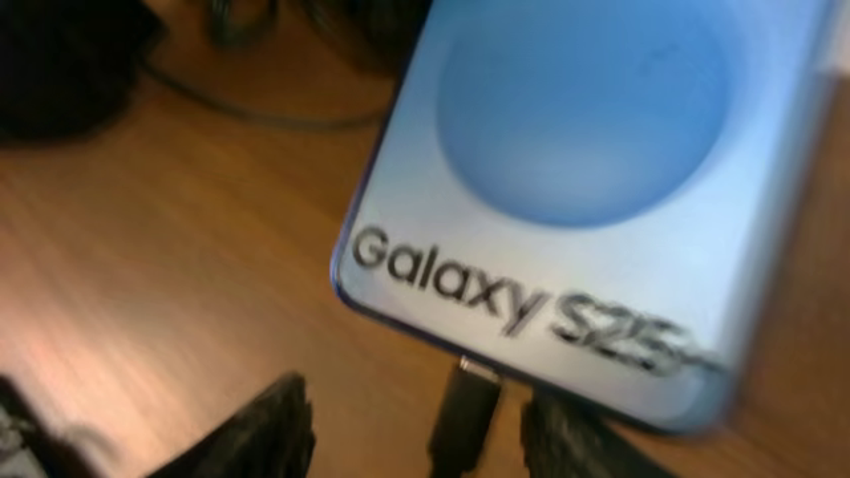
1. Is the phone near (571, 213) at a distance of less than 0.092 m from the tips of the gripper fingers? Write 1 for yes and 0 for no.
1
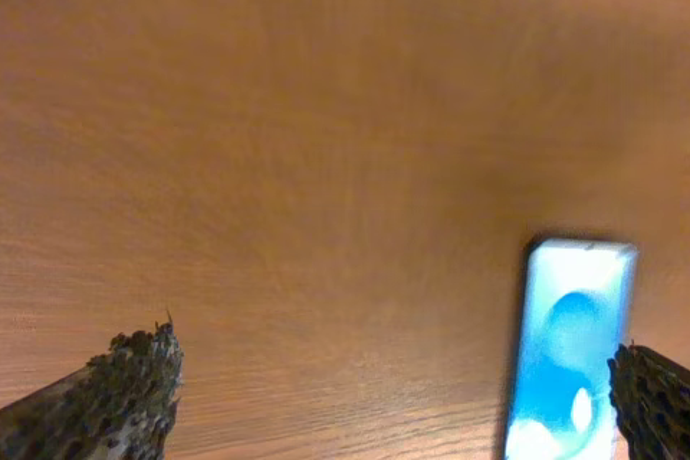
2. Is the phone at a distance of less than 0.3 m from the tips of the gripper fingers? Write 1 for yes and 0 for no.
1
